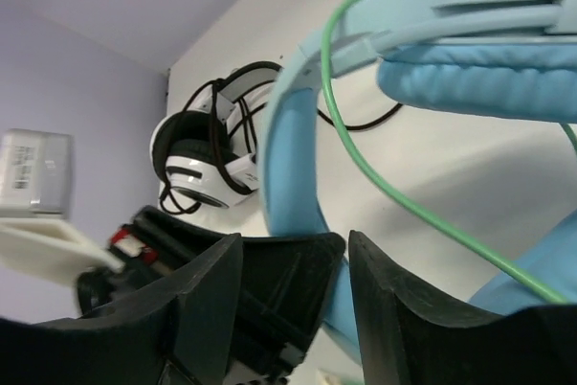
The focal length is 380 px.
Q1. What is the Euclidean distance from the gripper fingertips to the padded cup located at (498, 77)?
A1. 0.091 m

